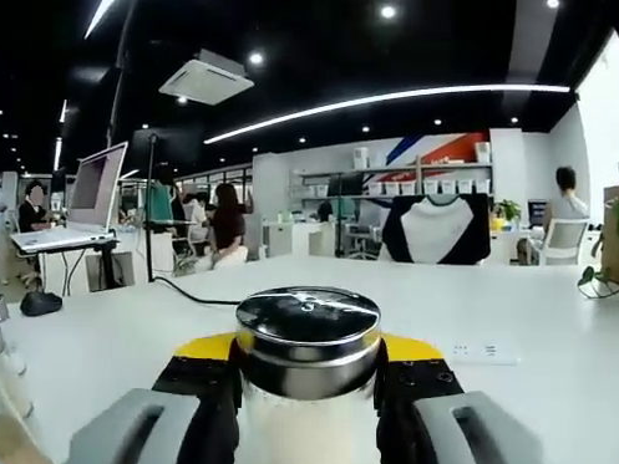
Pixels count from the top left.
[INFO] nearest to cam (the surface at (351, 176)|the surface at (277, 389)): the surface at (277, 389)
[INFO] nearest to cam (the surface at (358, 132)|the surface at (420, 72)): the surface at (420, 72)
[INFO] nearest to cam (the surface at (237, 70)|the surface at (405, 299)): the surface at (405, 299)
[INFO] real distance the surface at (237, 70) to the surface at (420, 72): 2.48 metres
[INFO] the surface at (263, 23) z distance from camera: 2.11 metres
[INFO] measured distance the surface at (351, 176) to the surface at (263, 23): 2.40 metres
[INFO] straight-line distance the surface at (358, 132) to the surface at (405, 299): 5.29 metres
